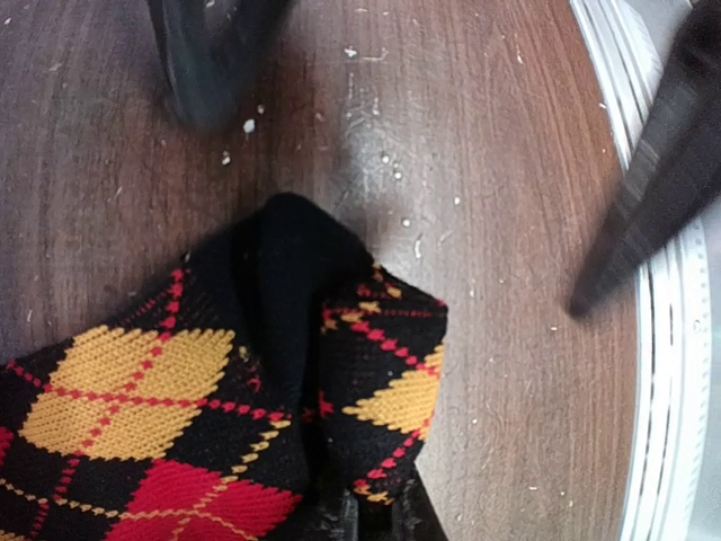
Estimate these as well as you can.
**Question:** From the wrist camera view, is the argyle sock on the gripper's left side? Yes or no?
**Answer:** yes

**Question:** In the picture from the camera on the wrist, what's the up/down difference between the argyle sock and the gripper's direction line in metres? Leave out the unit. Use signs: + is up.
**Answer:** 0.035

